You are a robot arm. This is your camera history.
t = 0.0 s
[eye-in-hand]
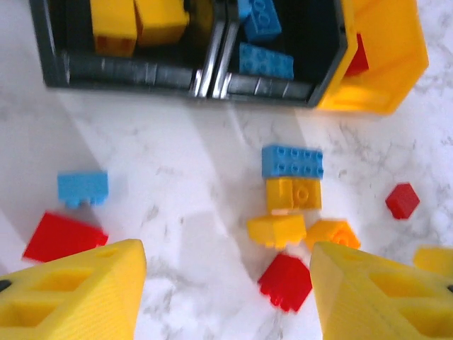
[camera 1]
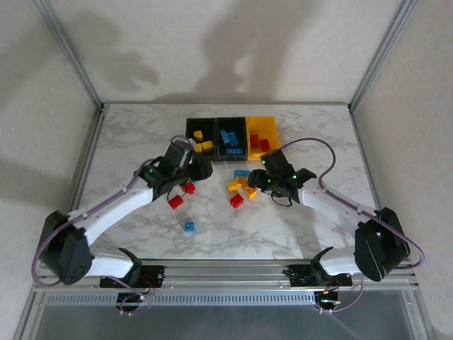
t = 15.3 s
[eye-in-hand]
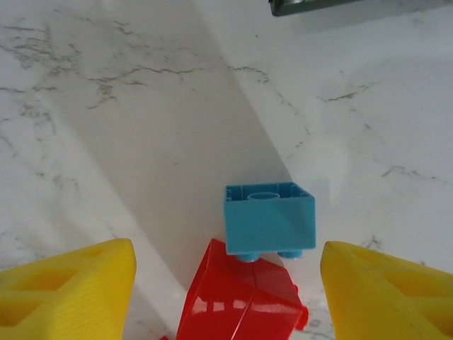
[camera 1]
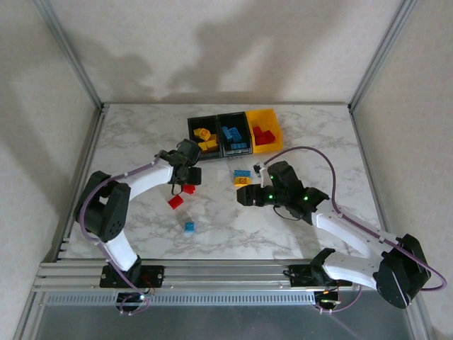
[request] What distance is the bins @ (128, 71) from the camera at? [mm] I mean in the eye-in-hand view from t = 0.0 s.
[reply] 205
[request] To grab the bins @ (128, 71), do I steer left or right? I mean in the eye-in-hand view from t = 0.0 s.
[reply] left
